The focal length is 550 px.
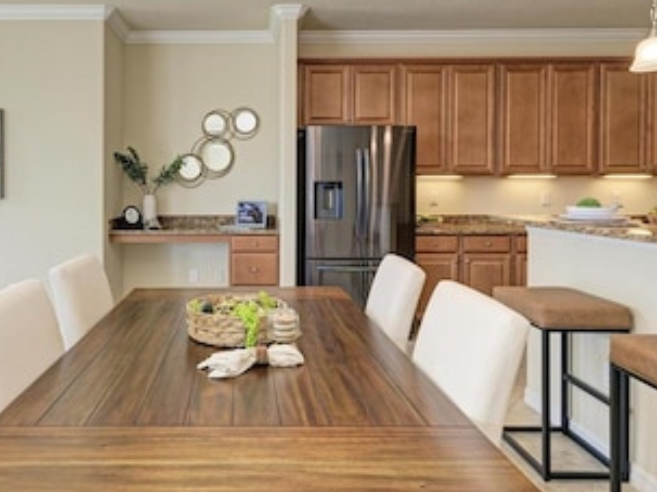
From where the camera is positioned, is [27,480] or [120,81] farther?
[120,81]

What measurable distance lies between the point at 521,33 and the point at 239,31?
2.47 meters

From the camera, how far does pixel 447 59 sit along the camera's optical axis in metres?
4.64

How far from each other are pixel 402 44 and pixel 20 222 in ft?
11.7

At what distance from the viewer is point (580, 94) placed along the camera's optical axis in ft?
15.9

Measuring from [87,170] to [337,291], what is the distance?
256cm

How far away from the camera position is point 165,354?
1530mm

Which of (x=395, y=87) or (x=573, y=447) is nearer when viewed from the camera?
(x=573, y=447)

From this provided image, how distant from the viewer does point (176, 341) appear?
1.66 meters

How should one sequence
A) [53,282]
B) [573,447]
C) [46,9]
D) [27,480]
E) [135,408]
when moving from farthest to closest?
[46,9] > [573,447] > [53,282] > [135,408] > [27,480]

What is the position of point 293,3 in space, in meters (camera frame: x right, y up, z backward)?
(-0.28, 1.81, -3.88)

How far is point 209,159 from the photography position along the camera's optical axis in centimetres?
476

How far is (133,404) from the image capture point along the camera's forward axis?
3.85 feet

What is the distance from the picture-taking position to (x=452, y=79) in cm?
467

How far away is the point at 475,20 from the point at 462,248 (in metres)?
1.86

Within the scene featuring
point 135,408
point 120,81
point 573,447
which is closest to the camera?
point 135,408

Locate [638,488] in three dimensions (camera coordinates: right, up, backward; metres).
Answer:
(1.22, -0.96, -2.58)

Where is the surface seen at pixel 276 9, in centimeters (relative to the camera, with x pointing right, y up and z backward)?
(-41, 180, -394)

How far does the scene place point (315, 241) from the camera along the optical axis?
4179mm

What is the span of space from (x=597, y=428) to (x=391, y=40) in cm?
335

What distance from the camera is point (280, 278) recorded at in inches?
167

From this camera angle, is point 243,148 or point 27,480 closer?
point 27,480

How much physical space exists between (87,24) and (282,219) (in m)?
2.13
